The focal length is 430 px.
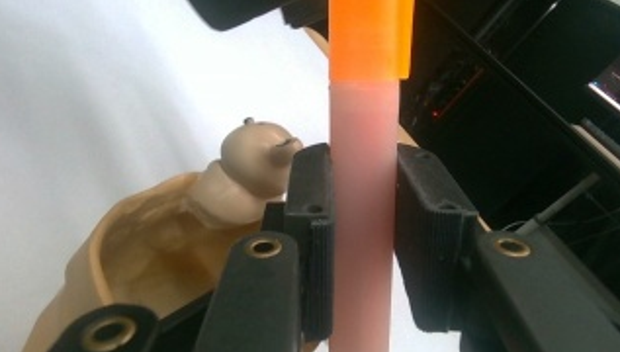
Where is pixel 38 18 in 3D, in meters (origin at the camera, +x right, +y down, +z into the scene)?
(-0.174, -0.101, 0.267)

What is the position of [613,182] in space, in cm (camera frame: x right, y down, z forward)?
(70.6, 1.5, 97.6)

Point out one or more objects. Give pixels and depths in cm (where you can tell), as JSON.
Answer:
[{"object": "cup", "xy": [145, 261]}, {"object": "marker", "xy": [360, 202], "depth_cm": 9.3}]

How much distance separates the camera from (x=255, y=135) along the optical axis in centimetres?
13.0

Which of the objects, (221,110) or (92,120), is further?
(221,110)

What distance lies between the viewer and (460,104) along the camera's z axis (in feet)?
6.733

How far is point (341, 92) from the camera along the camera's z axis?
0.088 metres

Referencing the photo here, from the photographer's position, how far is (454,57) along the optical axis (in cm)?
203.5

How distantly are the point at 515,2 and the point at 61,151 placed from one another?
2166mm

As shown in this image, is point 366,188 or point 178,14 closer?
point 366,188

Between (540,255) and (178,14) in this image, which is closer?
(540,255)

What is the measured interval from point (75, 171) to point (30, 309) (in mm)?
74

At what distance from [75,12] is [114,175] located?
0.493 feet

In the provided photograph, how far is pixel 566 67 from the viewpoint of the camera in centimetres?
178.8

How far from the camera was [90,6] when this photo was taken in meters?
0.311

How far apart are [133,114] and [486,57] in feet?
3.612

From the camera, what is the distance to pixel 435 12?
1.227 meters

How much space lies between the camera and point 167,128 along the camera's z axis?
273 millimetres
